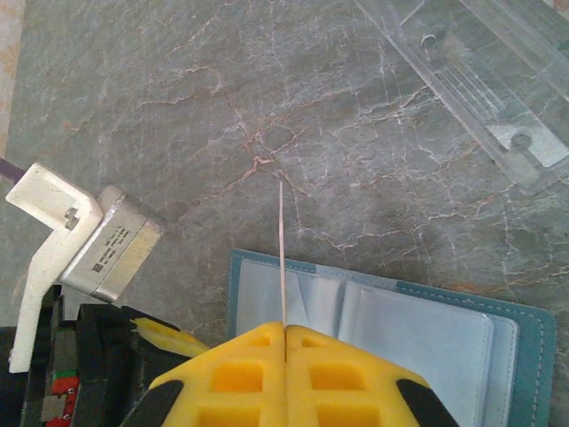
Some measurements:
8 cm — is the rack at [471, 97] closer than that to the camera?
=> No.
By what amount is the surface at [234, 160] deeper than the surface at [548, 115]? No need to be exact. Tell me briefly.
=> Depth difference is 9 cm.
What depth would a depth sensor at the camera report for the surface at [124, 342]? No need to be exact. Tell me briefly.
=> The surface at [124, 342] sits about 16 cm away.
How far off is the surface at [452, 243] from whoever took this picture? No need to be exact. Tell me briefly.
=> Roughly 15 cm from the viewpoint.
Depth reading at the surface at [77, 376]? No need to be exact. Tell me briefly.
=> About 13 cm.
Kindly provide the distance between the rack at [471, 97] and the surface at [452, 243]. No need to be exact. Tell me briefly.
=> About 6 cm.
